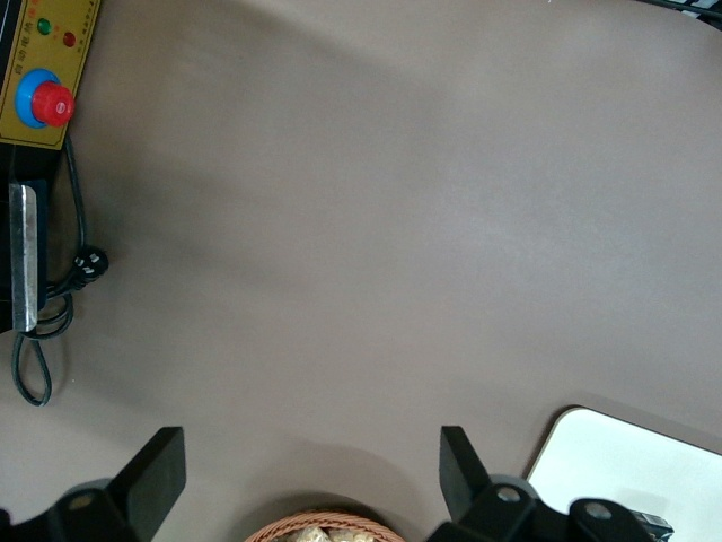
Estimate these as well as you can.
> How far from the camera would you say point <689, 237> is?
approx. 19.9 in
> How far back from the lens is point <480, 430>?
approx. 21.6 in
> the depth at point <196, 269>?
approx. 20.6 in
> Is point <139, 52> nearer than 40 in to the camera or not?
yep
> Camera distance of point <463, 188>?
approx. 19.7 in
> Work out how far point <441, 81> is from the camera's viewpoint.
approx. 18.9 in
